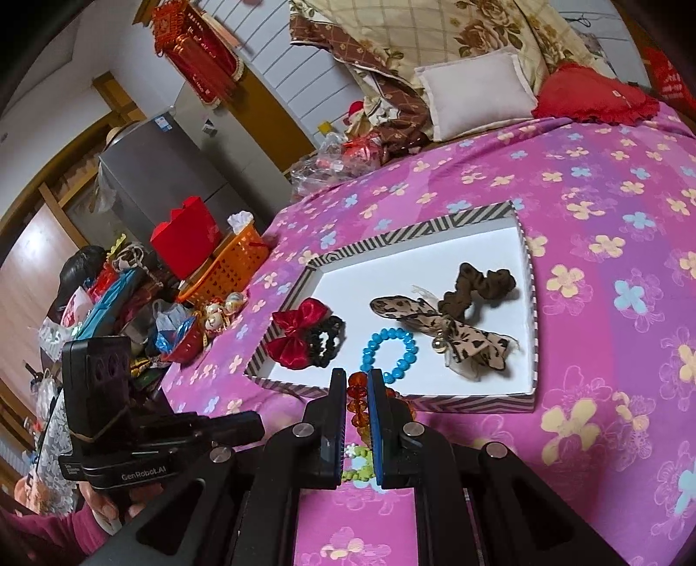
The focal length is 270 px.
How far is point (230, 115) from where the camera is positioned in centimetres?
124.7

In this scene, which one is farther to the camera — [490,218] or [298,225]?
[298,225]

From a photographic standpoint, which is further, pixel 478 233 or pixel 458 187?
pixel 458 187

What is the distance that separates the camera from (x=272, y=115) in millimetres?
1167

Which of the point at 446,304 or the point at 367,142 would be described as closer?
the point at 446,304

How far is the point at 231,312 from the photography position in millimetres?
597

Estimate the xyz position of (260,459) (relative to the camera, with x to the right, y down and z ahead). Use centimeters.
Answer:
(-2.6, 4.3, 6.5)

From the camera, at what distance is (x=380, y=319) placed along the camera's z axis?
0.304 meters

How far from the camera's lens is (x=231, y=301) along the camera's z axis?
0.594 meters

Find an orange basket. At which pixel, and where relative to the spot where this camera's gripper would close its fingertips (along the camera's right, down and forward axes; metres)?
[235, 261], offset (-0.328, -0.172, 0.576)

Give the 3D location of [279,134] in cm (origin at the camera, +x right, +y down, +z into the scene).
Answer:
(-41.1, -100.6, 126.3)

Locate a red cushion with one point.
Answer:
(596, 96)

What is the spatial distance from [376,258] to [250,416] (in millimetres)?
287

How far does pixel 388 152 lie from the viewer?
2.951 feet

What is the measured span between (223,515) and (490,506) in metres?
0.070

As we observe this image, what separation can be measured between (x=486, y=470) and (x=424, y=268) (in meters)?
0.280

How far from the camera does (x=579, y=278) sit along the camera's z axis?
0.179 m

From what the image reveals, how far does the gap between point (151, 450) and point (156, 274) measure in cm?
136.0

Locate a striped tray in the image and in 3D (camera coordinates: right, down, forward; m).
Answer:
(435, 403), at (0.059, 0.065, 0.173)

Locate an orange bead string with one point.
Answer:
(358, 394)

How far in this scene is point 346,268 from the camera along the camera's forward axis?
0.430 metres
